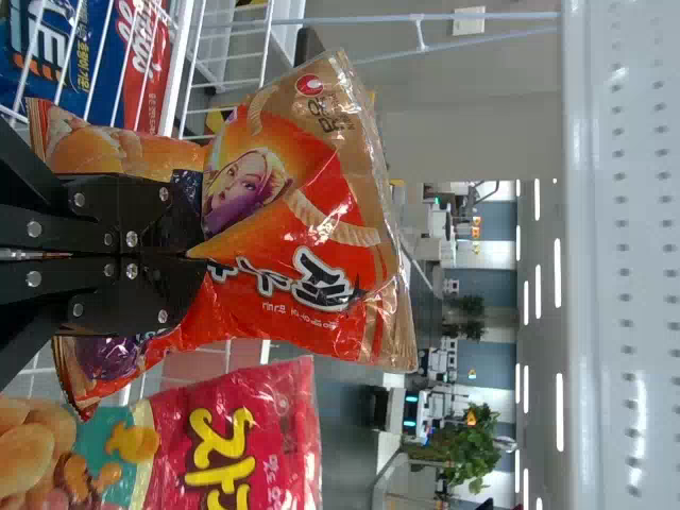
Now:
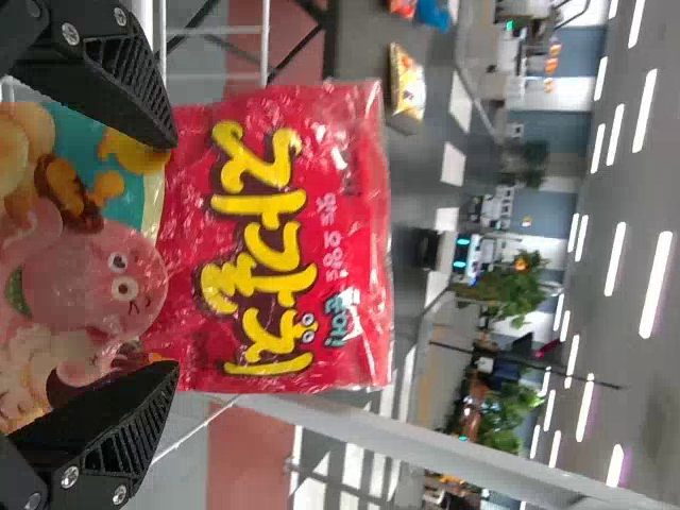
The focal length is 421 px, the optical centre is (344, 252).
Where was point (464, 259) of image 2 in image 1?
[414, 418]
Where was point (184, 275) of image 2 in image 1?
out of view
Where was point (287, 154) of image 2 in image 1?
[243, 429]
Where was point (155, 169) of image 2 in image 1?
[147, 458]
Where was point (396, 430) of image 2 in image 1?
out of view
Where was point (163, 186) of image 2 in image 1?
[150, 471]
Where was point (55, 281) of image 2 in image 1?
out of view
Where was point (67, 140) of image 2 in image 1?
[84, 441]
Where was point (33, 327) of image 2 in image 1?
out of view
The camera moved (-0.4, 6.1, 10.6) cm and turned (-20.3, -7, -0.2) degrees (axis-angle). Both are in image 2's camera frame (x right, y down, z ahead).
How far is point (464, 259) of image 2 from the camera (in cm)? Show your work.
In image 1: (414, 418)
Lens distortion: small
With the camera's turn undone = (414, 418) rotated by (20.3, 7, 0.2) degrees = (461, 263)
Shift in y = 263 − 259 = 4 px, too small to triangulate
Depth ≈ 499.3 cm
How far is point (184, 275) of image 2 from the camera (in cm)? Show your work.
In image 1: out of view, so can't triangulate
Depth ≈ 18.3 cm
